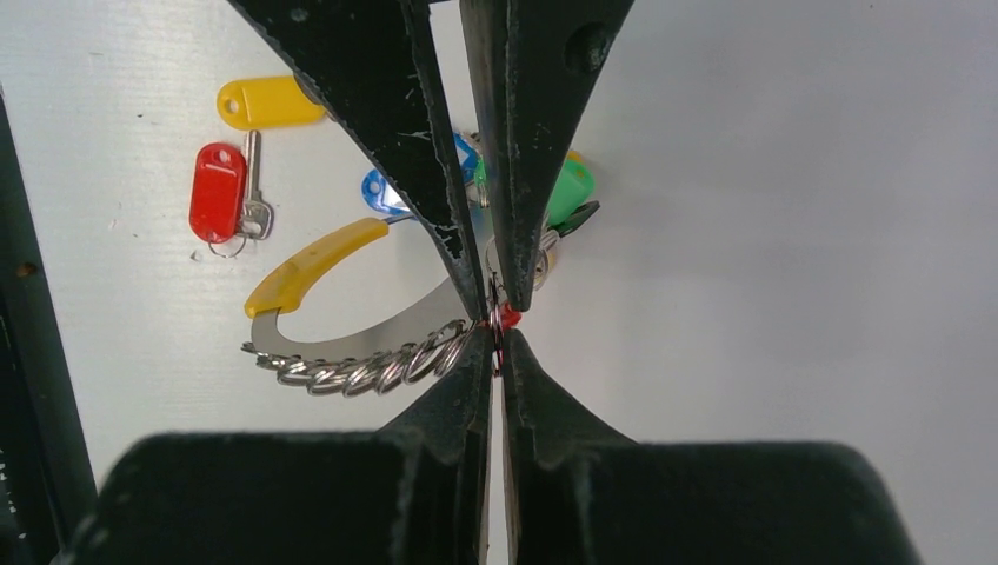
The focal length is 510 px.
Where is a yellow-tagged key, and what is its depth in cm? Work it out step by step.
Pixel: (261, 102)
Edge pixels: (268, 78), (272, 127)
Span in pixels = √((272 − 268)² + (127 − 78)²) = 49 px
Actual span ≈ 2.2 cm
Distance = focal length × actual span ÷ span in pixels = 510 × 2.2 ÷ 49 = 22.9 cm
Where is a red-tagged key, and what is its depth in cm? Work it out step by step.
Pixel: (219, 165)
Edge pixels: (210, 243), (224, 144)
Span in pixels = √((224 − 210)² + (243 − 144)²) = 100 px
Actual span ≈ 4.9 cm
Distance = focal length × actual span ÷ span in pixels = 510 × 4.9 ÷ 100 = 25.0 cm
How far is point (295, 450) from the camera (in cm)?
3.3
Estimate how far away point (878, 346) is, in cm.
32.9
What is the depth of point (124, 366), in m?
0.267
